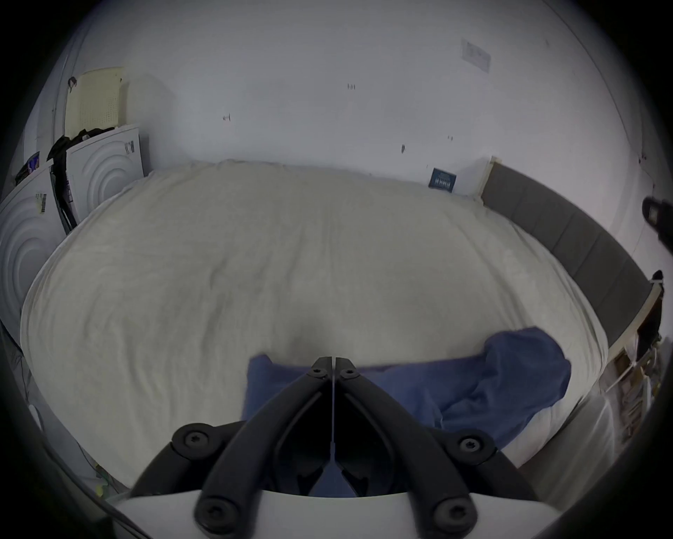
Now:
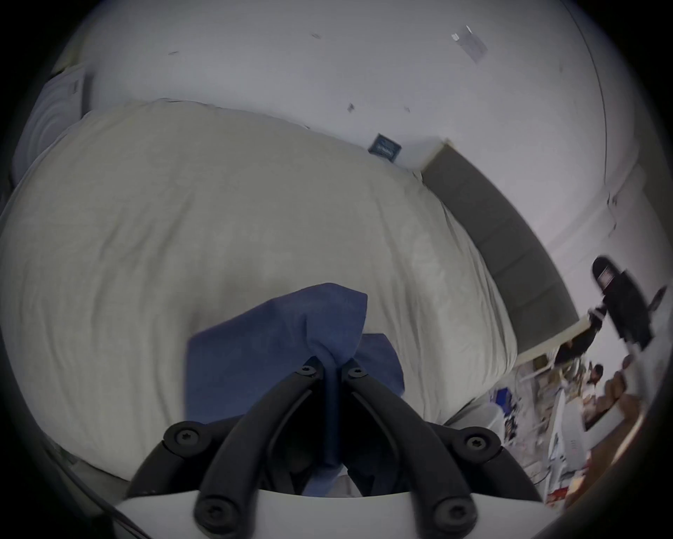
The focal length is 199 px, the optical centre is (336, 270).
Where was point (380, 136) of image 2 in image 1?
[435, 170]
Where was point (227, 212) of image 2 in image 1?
[341, 244]
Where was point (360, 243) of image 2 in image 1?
[463, 263]
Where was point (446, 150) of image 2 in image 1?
[495, 167]
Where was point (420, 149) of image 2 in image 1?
[473, 173]
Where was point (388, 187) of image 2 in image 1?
[461, 214]
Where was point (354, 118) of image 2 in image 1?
[408, 158]
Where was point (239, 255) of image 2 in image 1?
[368, 280]
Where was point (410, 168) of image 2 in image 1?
[469, 194]
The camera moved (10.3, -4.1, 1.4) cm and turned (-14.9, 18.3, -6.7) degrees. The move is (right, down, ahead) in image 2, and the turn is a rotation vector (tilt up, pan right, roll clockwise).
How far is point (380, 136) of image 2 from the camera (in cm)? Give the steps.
Match in image 1: (435, 170)
Lens distortion: too large to triangulate
Estimated depth ≈ 94.0 cm
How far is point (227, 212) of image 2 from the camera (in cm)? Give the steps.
Match in image 1: (341, 244)
Lens distortion: too large to triangulate
Estimated depth ≈ 31.0 cm
